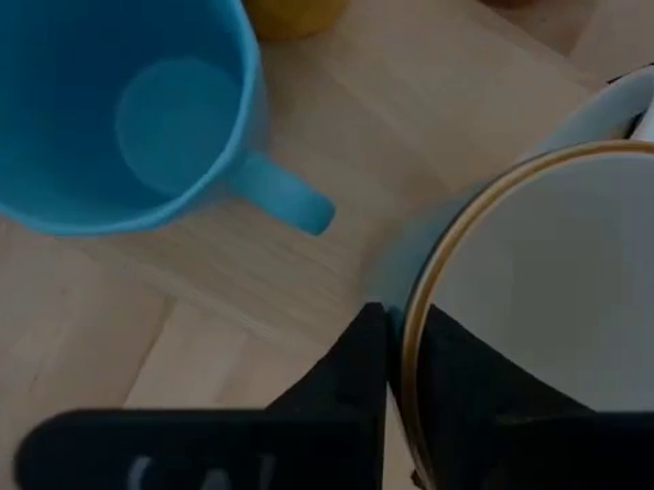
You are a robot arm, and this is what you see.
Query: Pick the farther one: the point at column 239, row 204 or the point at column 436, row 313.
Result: The point at column 239, row 204
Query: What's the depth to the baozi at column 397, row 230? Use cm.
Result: Baozi not found
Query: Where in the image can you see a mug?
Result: column 605, row 293
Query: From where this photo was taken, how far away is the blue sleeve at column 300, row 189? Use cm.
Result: Not in view
